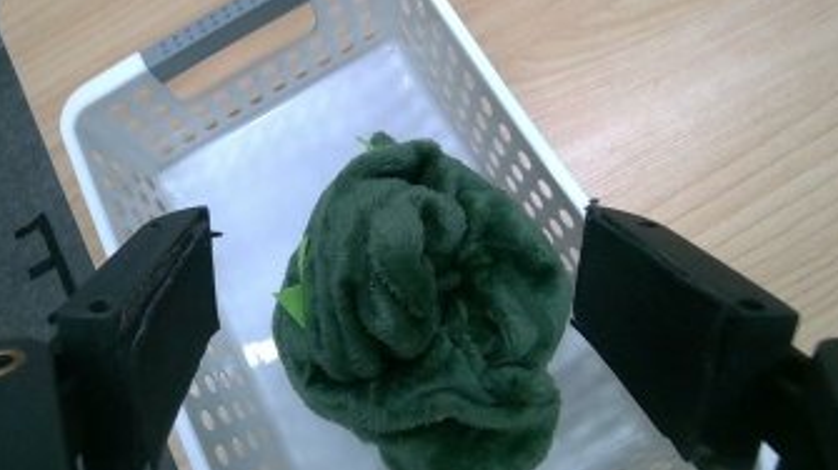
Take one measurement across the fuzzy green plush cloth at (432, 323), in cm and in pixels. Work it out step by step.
Actual size ≈ 10.6 cm
Edges: (338, 421), (532, 222)
Apparent size = √((532 − 338)² + (421 − 222)²) = 278 px
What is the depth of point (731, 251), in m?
0.25
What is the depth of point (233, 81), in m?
0.27
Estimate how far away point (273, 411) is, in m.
0.27
